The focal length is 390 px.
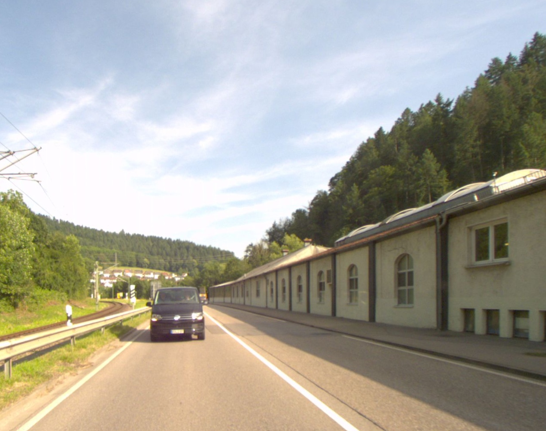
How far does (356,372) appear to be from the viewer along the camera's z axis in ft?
27.0

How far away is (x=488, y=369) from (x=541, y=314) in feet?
14.0

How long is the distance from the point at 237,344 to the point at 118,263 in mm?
53464

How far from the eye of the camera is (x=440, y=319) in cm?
1492

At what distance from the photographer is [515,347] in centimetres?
1151

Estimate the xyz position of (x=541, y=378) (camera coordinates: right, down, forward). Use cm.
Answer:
(444, 286, 747)

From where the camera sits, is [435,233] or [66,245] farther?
[66,245]

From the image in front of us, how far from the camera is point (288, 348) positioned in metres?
11.8

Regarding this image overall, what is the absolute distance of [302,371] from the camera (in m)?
8.22

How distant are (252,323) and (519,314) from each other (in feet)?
41.8

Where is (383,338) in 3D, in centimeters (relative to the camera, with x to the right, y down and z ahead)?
(355, 417, 1371)

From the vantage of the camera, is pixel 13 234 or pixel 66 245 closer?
pixel 13 234

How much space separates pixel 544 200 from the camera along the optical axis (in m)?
12.0

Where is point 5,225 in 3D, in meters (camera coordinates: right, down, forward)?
(-23.97, 0.47, 31.36)

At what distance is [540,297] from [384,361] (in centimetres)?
479

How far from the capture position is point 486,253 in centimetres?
1581

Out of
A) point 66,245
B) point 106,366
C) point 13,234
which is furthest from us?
point 66,245

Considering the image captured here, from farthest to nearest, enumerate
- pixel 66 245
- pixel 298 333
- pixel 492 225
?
1. pixel 66 245
2. pixel 298 333
3. pixel 492 225

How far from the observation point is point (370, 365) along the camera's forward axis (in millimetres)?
9057

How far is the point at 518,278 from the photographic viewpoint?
12425 mm

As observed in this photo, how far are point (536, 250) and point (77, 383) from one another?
11890mm

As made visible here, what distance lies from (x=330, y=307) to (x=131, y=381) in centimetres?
1966

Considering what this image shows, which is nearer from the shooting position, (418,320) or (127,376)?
(127,376)
